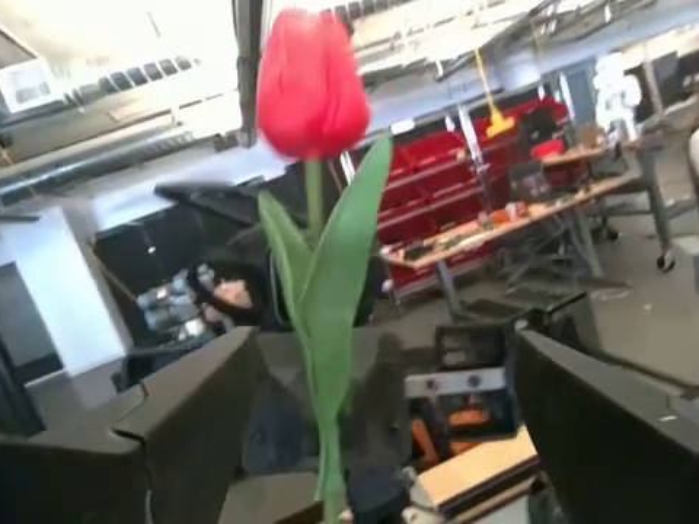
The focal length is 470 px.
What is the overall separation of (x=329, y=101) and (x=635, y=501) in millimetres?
118

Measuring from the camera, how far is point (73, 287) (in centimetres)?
456.3

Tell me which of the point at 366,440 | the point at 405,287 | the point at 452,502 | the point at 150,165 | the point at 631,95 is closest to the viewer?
the point at 366,440

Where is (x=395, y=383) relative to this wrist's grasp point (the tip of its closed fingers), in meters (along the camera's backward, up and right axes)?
(-0.087, -0.032, 0.010)

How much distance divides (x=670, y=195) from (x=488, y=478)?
363.2cm

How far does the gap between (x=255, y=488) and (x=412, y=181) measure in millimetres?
2928

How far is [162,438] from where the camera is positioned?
0.200 feet

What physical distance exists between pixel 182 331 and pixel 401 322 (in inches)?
77.06

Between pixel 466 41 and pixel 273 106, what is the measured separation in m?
5.358

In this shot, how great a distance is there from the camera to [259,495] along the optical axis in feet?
7.878

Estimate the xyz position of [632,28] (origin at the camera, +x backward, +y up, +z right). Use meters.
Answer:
(-4.792, 2.389, 2.893)

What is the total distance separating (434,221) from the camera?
14.291 feet

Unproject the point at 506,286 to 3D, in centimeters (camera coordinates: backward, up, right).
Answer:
(-383.8, -19.6, 127.5)

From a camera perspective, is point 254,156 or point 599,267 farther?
point 254,156

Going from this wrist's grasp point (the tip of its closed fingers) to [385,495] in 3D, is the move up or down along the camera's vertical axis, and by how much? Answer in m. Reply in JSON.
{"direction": "down", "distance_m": 0.285}

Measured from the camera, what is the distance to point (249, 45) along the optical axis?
9.013 ft

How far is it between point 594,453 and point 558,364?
0.016 meters

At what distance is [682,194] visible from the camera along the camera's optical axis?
355.1cm

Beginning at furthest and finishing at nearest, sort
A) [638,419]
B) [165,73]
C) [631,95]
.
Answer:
1. [165,73]
2. [631,95]
3. [638,419]

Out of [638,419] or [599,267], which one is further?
[599,267]

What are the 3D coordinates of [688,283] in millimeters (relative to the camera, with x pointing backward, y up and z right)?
(-3048, -138, 2202)

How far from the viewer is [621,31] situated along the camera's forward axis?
15.834 ft

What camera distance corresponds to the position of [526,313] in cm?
224.2

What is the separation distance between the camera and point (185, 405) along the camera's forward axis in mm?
68

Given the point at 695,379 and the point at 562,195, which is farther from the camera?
the point at 562,195

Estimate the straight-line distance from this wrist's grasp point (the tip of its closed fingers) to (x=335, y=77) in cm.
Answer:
8.1

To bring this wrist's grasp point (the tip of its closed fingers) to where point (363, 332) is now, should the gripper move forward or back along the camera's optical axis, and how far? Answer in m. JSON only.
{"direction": "forward", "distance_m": 0.093}
